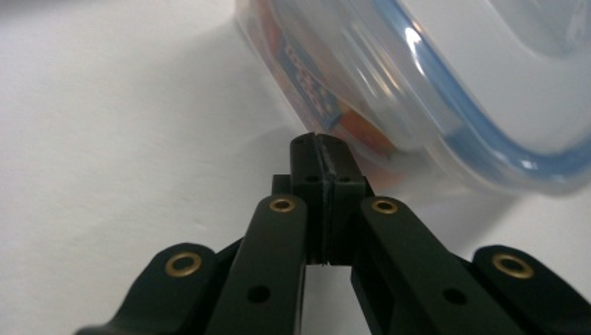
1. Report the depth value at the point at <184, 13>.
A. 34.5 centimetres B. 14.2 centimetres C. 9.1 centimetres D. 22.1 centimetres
B. 14.2 centimetres
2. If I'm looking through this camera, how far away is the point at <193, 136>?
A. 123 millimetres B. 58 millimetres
A. 123 millimetres
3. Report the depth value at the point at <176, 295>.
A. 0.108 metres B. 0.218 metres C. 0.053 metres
C. 0.053 metres
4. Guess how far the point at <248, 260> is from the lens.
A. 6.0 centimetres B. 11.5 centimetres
A. 6.0 centimetres
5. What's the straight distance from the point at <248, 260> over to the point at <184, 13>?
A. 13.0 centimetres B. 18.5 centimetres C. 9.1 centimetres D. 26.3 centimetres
A. 13.0 centimetres
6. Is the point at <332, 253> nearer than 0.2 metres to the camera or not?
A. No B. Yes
B. Yes
